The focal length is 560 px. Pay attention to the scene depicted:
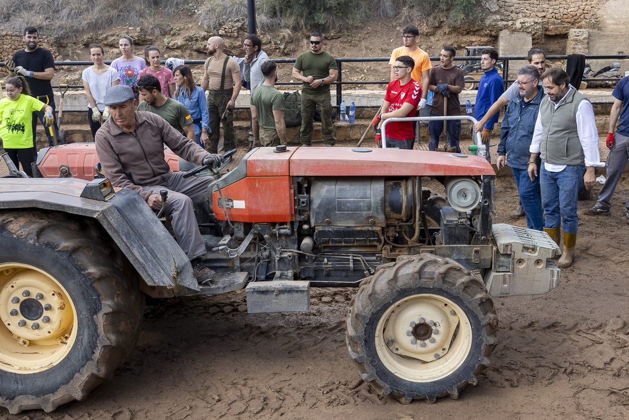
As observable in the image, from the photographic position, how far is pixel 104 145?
4.24 metres

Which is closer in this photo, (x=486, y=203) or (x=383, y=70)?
(x=486, y=203)

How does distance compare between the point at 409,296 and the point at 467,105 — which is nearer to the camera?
the point at 409,296

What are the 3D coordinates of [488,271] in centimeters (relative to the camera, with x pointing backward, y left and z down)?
(-412, -128, 45)

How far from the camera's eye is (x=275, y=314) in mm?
4936

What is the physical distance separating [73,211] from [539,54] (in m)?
5.50

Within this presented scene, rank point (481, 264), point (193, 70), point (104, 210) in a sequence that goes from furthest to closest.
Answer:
point (193, 70) > point (481, 264) > point (104, 210)

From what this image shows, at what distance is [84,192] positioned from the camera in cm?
347

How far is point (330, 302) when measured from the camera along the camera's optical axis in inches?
203

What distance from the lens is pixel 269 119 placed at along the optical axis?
7.88m

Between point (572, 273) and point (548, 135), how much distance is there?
1.41 metres

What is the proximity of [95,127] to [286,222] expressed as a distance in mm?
5806

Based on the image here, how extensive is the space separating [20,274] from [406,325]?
2.46 meters

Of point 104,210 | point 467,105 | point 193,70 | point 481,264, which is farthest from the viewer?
point 193,70

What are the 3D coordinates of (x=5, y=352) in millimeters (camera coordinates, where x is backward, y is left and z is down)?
(-3613, 1965, 907)

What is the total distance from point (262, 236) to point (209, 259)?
1.40ft

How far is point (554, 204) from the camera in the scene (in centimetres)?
570

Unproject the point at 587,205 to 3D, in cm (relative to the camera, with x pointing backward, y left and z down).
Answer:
(-767, -374, -6)

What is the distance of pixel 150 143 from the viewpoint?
4.41 metres

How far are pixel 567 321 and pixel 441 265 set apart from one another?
6.11 feet

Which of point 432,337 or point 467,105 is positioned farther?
point 467,105

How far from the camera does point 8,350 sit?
11.9 ft

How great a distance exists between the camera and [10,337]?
3677mm
